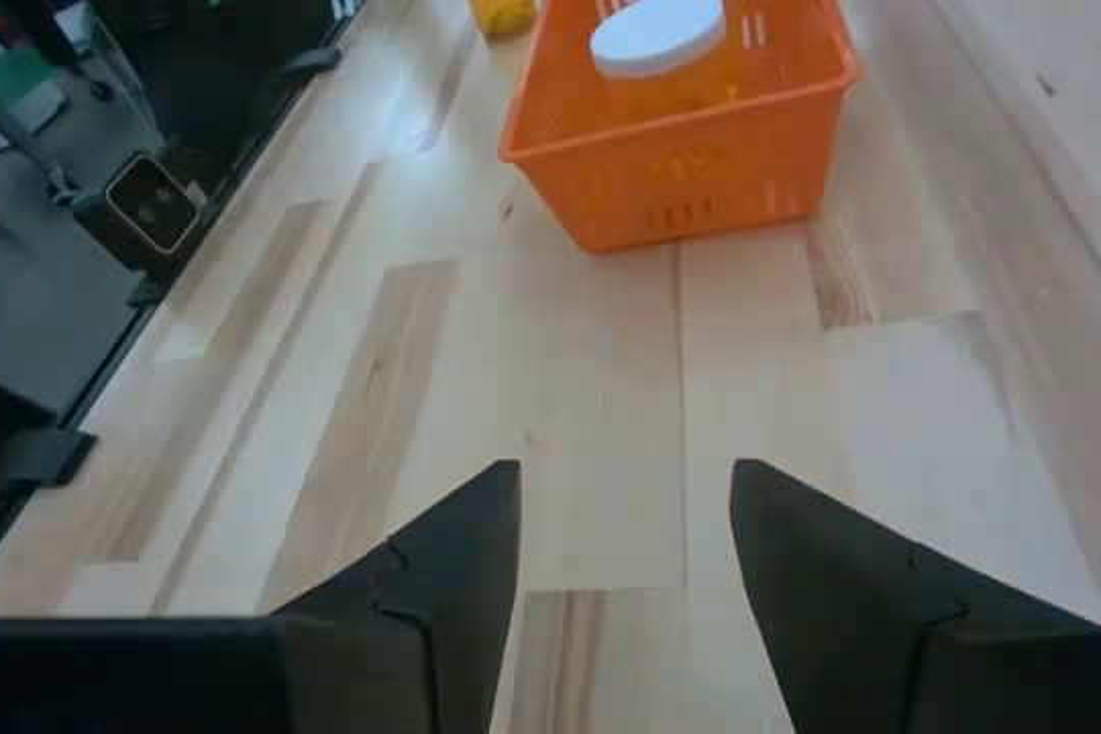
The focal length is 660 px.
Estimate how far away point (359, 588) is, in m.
0.063
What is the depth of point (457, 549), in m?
0.071
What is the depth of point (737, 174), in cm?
22.2
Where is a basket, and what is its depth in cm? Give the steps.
Pixel: (714, 170)
Opposite edges: (506, 126), (834, 126)
Span in pixels = 834 - 506 = 328 px
Physical span ~ 10.9 cm
Depth = focal length * physical span / span in pixels = 660 * 10.9 / 328 = 21.9 cm
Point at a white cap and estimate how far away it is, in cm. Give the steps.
Pixel: (659, 31)
Opposite edges: (592, 38), (722, 38)
Span in pixels = 722 - 592 = 130 px
Physical span ~ 4.4 cm
Depth = focal length * physical span / span in pixels = 660 * 4.4 / 130 = 22.3 cm
